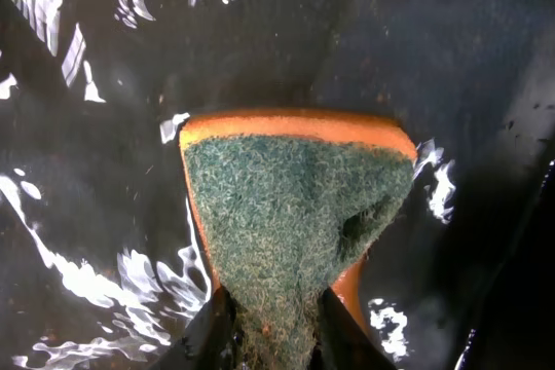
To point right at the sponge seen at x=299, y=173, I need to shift 6 millimeters right and 40 millimeters up.
